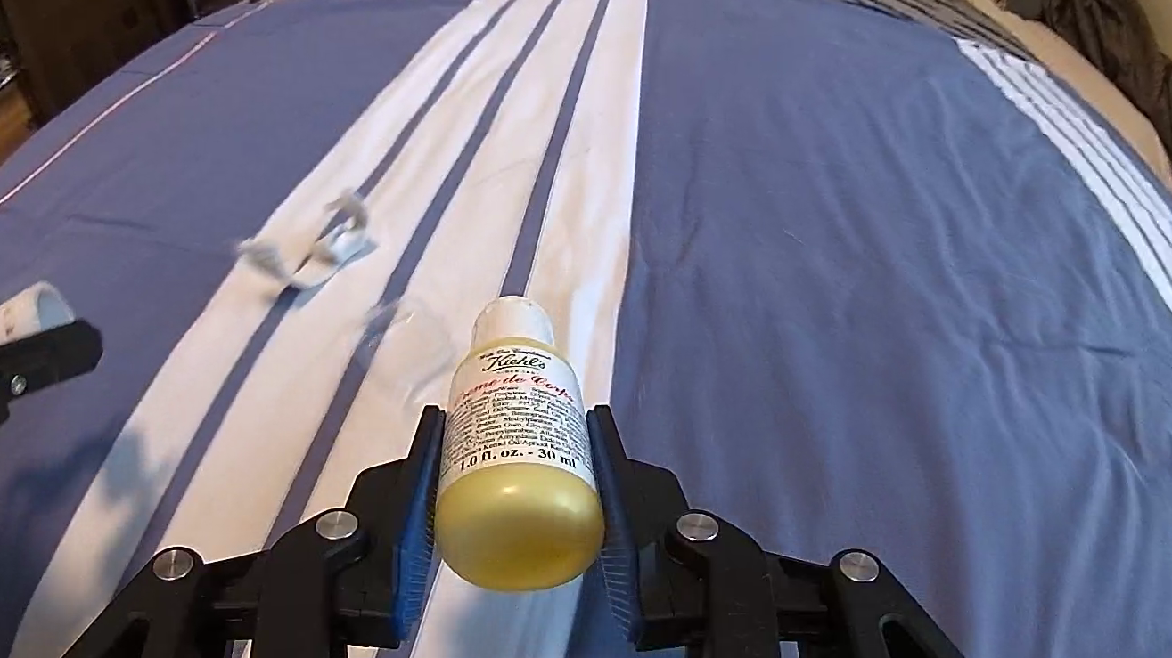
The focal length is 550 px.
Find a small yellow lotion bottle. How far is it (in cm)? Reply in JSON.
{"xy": [517, 453], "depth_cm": 9.0}
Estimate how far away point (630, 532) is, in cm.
7.4
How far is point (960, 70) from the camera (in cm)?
42.8
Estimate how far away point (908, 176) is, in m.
0.28
